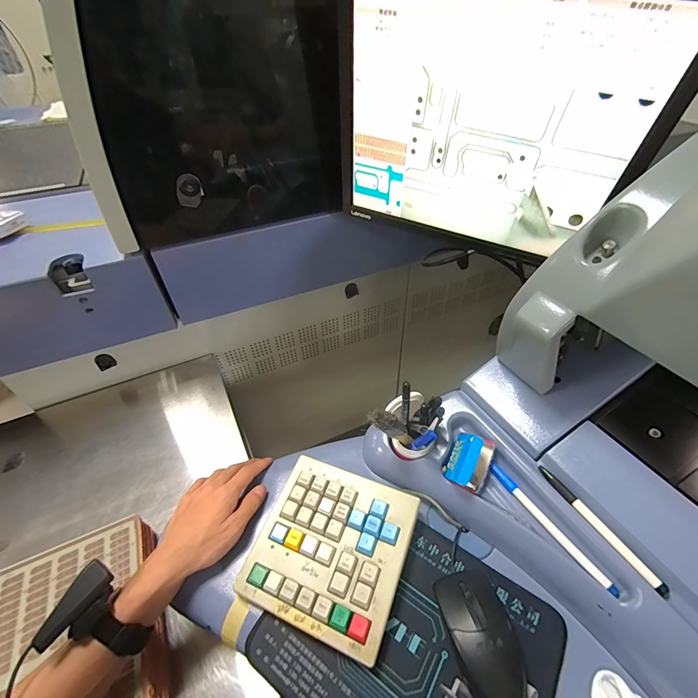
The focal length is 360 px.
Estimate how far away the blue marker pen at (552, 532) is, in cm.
37.1
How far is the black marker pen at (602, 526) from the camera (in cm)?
34.9
